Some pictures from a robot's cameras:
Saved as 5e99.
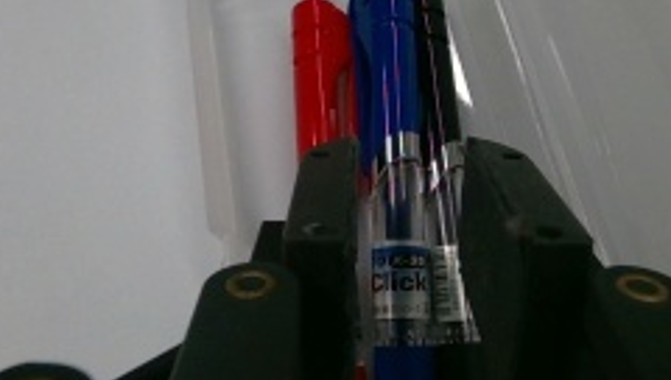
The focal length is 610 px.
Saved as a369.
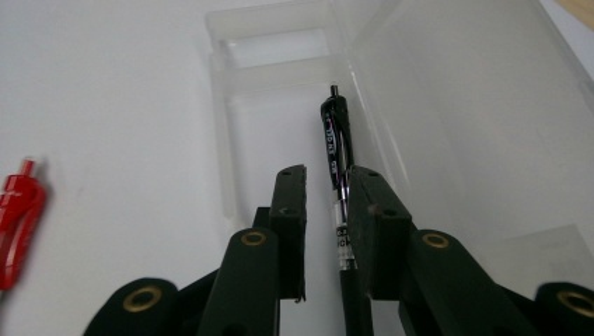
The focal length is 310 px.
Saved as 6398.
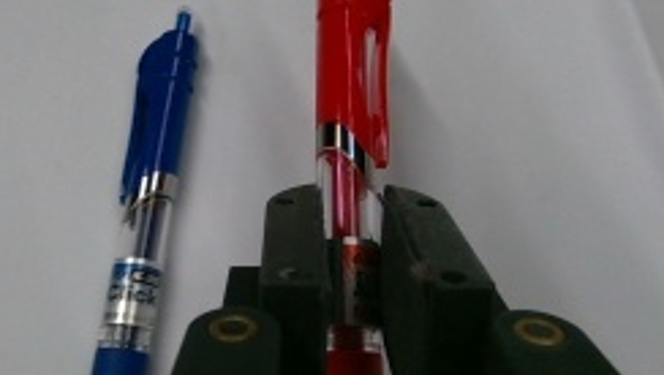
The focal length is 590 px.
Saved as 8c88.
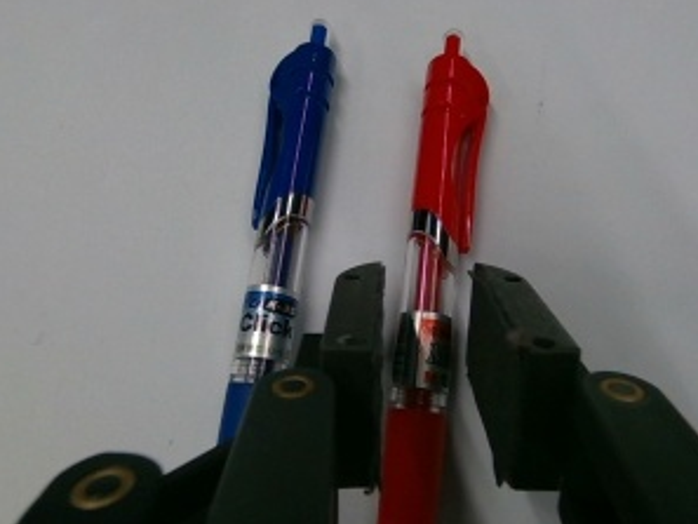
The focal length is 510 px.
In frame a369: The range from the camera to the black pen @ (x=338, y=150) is 139 millimetres.
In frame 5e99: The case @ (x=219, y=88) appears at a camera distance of 153 millimetres.
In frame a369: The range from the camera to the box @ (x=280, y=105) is 169 millimetres.
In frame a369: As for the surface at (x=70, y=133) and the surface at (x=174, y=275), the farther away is the surface at (x=70, y=133).
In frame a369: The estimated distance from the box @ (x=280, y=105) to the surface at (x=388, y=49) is 76 millimetres.
